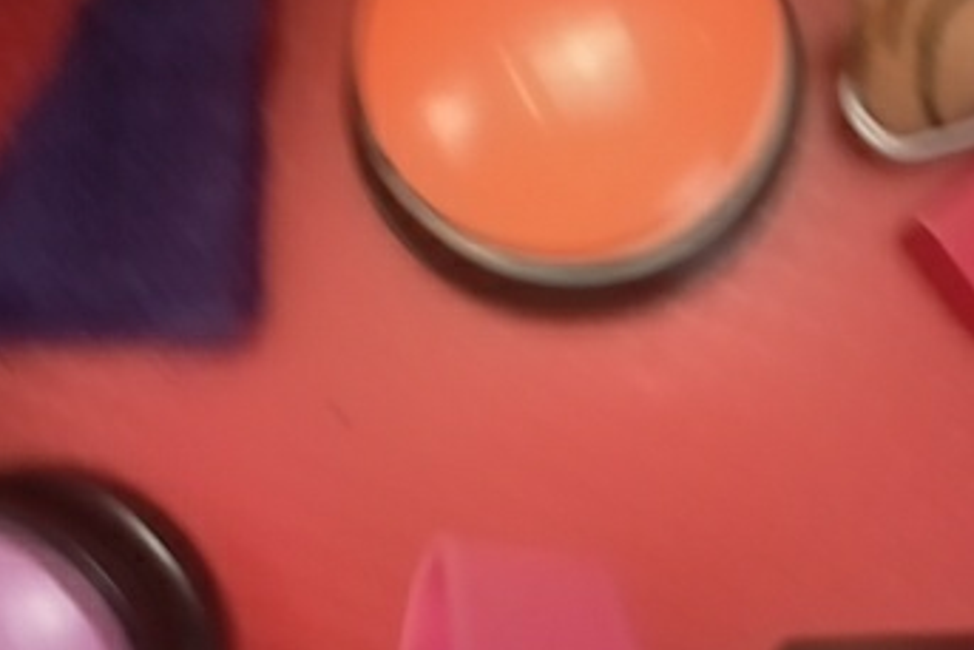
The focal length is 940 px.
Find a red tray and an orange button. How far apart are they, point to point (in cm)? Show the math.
Red tray: pixel (788, 452), depth ~ 19.1 cm
Orange button: pixel (575, 58), depth ~ 15.1 cm
Difference in the image plane ~ 7.7 cm
Depth difference = 19.1 - 15.1 = 4.0 cm
Distance = sqrt(difference in the image plane**2 + depth difference**2) = sqrt(7.7**2 + 4.0**2) = 8.7 cm
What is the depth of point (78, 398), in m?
0.19
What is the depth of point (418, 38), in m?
0.15
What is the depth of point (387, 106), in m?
0.15
